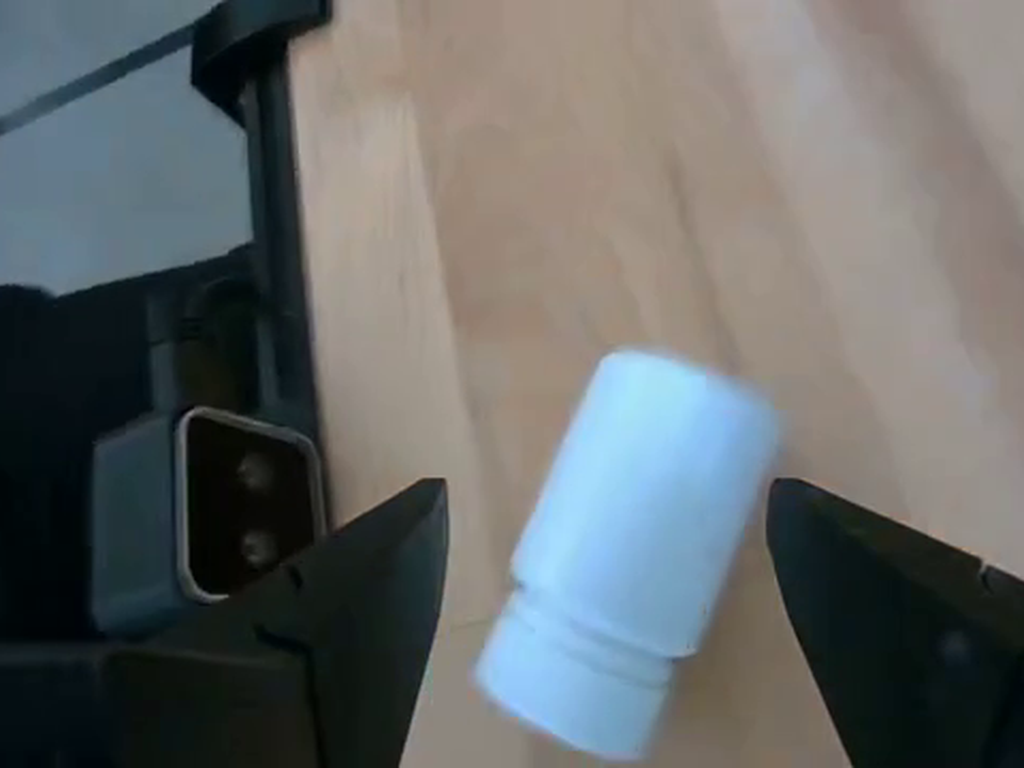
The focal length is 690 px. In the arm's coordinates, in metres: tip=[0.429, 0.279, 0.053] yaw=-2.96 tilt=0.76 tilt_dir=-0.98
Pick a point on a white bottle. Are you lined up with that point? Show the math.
White bottle: at (632, 557)
Where the gripper would land if lowered vertically: (617, 510)
Error right in the image ≈ 0.002 m
Error up in the image ≈ -0.007 m
Image right, in the arm's axes = (cos(yaw), sin(yaw)) = (cos(-2.96), sin(-2.96)) = (-0.984, -0.181)
Image up, in the arm's axes = (-sin(yaw), cos(yaw)) = (0.181, -0.984)
Move = error right × image right + error up × image up = 0.002 × (-0.984, -0.181) + (-0.007) × (0.181, -0.984) = (-0.003, 0.007) m
New position = tip + move = (0.429, 0.279) + (-0.003, 0.007) = (0.426, 0.286) m
Length of the move = √((-0.003)² + 0.007²) = 0.008 m
Lined up (within 0.02 m)? 0.008 < 0.02, so yes
